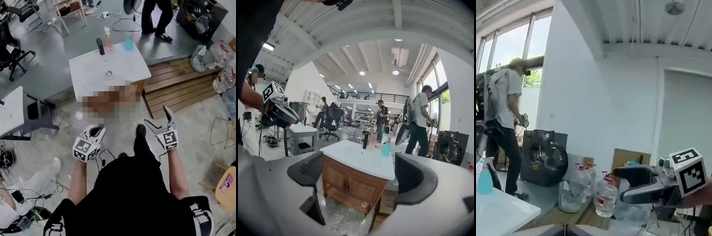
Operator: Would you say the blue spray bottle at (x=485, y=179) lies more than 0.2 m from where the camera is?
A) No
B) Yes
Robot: B) Yes
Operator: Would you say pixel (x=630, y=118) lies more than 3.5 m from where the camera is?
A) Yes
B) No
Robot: B) No
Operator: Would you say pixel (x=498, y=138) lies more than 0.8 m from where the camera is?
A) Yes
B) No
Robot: A) Yes
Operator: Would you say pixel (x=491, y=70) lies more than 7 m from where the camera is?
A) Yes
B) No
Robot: B) No
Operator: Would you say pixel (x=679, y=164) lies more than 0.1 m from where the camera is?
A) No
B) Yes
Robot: B) Yes
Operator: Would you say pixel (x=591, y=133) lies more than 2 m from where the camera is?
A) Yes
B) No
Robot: A) Yes
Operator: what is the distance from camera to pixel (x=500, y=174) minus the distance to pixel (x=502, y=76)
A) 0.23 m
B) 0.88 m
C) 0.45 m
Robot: B) 0.88 m
